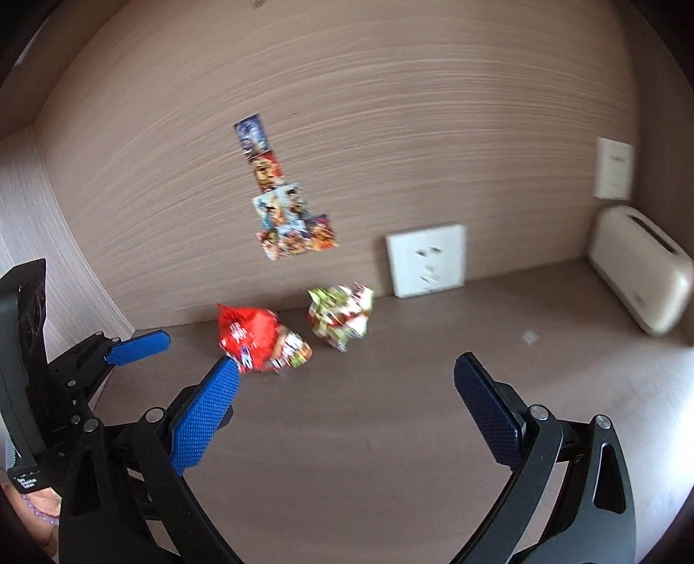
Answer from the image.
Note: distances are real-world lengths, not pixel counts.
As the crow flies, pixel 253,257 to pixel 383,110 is 21.0 centimetres.
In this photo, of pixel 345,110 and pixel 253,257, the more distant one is pixel 253,257.
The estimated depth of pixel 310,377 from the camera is 25.3 centimetres.
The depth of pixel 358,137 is 21.1 centimetres.
